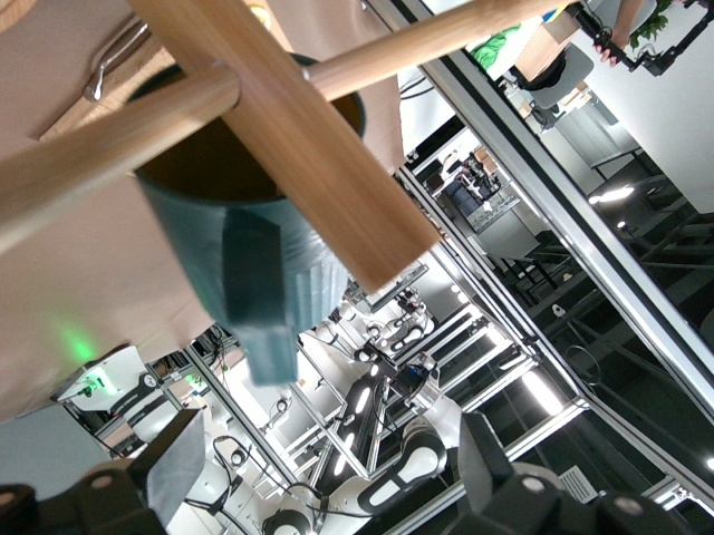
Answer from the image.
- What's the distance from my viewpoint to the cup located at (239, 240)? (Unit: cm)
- Around 12.7 cm.
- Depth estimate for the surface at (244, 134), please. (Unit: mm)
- Estimated at 109 mm.
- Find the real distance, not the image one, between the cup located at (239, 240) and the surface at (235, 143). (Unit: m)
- Just about 0.031 m.
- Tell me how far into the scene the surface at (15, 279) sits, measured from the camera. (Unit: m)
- The surface at (15, 279) sits about 0.539 m away.
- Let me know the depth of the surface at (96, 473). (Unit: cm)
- It's 10.4 cm away.
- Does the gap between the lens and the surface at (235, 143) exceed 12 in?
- nope
